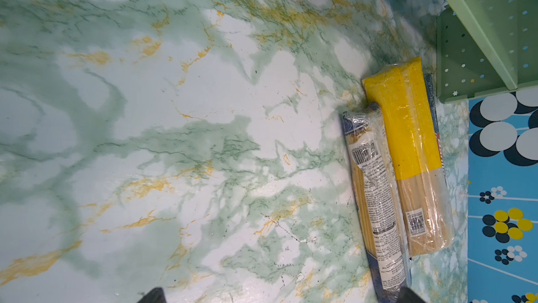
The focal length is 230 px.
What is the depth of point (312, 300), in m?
0.265
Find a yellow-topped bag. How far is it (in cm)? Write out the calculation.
Position in the image: (396, 88)
Edges: (390, 65), (440, 248)
Span in pixels = √((440 − 390)² + (248 − 65)²) = 190 px
True span ≈ 25.7 cm
Distance = focal length × true span ÷ span in pixels = 230 × 25.7 ÷ 190 = 31.1 cm
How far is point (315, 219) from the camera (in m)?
0.271
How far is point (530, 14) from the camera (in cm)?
40.9
